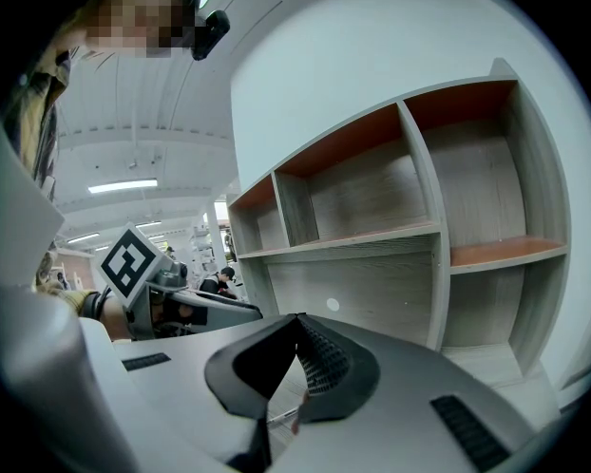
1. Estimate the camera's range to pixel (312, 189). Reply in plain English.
Around 0.442 m.
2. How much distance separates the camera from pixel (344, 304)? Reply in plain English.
Depth: 0.420 m.
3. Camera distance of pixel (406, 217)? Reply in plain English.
I'd estimate 0.279 m.
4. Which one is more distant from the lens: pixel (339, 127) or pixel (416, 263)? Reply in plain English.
Pixel (416, 263) is deeper.
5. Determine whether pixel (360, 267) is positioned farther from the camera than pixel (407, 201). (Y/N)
Y
